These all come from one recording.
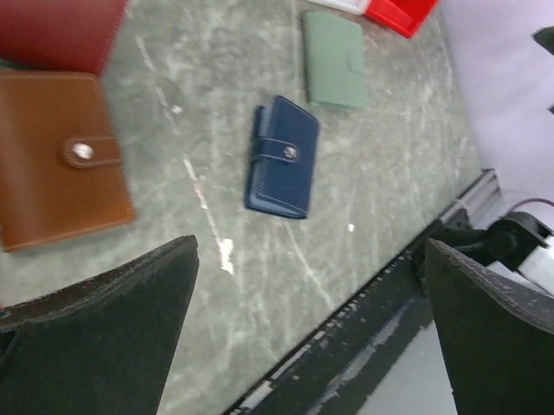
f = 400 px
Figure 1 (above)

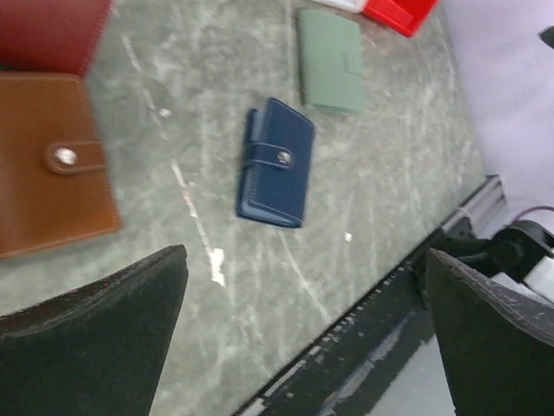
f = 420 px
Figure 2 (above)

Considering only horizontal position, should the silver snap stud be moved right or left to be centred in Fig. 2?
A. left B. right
B. right
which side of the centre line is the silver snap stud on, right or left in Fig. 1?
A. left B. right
A. left
